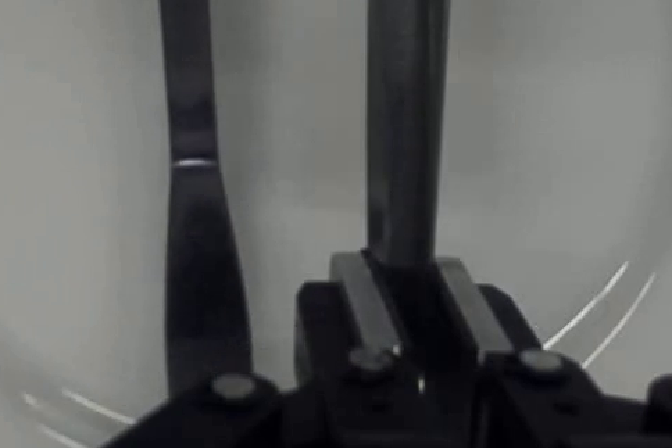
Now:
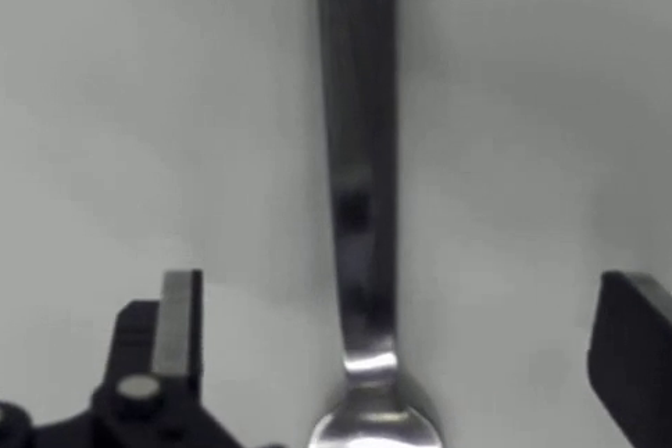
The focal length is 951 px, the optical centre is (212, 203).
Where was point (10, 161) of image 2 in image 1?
out of view
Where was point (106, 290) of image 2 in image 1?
out of view
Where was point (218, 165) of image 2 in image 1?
out of view
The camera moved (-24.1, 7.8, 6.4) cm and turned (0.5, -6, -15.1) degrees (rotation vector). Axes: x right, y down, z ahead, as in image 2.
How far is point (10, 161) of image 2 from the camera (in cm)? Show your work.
In image 1: out of view, so can't triangulate
Depth by eye ≈ 18.6 cm
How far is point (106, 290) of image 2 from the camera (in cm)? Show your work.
In image 1: out of view, so can't triangulate
Depth by eye ≈ 18.5 cm
